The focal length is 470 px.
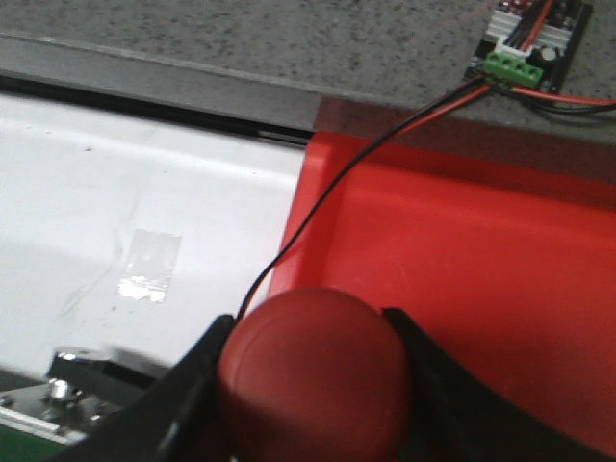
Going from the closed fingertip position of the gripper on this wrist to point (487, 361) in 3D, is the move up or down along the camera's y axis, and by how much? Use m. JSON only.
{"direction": "down", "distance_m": 0.042}

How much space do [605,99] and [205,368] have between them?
0.172m

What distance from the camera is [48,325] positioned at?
0.918 ft

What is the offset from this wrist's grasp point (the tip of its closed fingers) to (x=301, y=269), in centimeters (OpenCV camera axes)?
(-0.5, -0.6, 13.0)

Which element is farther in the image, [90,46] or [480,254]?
[480,254]

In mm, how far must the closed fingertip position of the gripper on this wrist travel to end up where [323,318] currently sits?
33

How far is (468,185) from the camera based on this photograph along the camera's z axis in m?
0.271

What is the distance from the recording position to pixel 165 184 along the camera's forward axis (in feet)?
0.972

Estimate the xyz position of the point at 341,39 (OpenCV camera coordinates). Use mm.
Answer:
(15, -76, 202)

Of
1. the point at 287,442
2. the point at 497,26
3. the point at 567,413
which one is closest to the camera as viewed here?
the point at 287,442

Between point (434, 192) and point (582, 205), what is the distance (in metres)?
0.078

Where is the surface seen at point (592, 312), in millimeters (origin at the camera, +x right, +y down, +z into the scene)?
(150, 48, 249)

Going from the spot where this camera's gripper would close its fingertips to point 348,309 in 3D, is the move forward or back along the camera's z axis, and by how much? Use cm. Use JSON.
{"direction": "back", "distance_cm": 2.8}

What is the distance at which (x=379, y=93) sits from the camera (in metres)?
0.194

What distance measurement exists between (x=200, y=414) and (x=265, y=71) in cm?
15.8

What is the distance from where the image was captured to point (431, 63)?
0.639ft

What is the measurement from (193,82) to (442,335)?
18.0 centimetres

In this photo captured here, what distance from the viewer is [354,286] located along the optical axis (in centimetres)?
26.7

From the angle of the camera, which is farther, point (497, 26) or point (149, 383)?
point (149, 383)

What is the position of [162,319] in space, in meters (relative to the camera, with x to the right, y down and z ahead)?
(-0.082, 0.057, 0.274)

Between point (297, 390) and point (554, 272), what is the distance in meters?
0.221

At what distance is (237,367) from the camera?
8.5 cm

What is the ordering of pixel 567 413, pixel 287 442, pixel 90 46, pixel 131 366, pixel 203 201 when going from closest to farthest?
pixel 287 442
pixel 90 46
pixel 567 413
pixel 131 366
pixel 203 201

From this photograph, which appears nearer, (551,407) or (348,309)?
(348,309)

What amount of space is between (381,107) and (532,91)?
56 millimetres

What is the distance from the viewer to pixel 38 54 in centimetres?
23.3

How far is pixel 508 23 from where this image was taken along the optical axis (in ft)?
0.605
